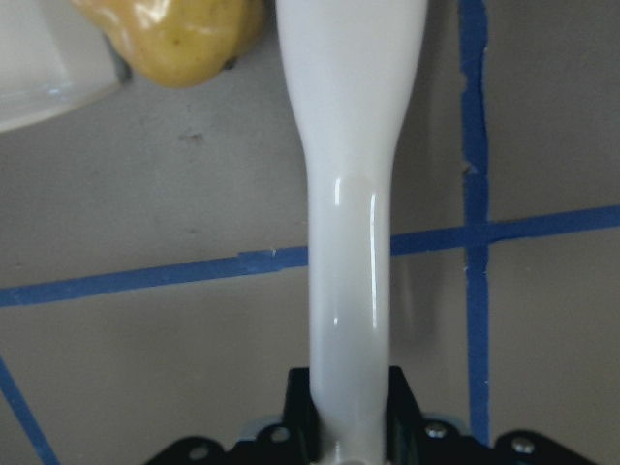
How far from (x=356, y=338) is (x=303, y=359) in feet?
0.326

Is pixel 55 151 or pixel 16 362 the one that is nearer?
pixel 55 151

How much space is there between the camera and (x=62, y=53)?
0.166 metres

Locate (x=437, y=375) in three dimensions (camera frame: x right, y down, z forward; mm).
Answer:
(60, 72, 222)

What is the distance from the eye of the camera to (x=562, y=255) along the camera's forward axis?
19.4 centimetres

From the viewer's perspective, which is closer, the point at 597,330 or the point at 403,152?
the point at 403,152

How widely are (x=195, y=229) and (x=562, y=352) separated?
0.182 meters

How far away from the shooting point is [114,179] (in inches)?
7.32

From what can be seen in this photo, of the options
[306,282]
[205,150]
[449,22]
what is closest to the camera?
[449,22]

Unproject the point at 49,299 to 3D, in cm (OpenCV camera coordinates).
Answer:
(-12.6, 3.3, 21.1)

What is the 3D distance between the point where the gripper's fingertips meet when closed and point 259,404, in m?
0.090

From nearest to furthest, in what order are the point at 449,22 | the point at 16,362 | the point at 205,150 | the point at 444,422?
1. the point at 444,422
2. the point at 449,22
3. the point at 205,150
4. the point at 16,362

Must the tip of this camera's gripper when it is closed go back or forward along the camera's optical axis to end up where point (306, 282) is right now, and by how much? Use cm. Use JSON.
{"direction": "forward", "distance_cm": 4.3}

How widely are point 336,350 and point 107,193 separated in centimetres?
12.2

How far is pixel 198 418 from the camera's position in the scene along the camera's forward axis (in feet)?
0.785

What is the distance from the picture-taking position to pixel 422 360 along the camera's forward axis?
8.61 inches

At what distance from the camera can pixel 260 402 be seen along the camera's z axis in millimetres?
233

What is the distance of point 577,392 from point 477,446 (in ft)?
0.491

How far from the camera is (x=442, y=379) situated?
0.733 feet

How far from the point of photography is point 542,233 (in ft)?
0.622

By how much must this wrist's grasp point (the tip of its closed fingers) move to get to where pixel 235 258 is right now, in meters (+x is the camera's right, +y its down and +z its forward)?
(-0.046, -0.047, 0.039)

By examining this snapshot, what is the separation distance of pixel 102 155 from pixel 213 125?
0.159 feet

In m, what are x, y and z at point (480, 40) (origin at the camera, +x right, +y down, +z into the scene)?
(0.059, -0.068, 0.160)

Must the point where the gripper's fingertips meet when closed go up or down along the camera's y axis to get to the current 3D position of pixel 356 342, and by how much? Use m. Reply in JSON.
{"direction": "up", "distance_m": 0.028}

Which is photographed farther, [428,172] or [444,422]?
[428,172]

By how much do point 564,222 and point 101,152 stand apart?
193 millimetres

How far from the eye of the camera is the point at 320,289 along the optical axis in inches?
5.18
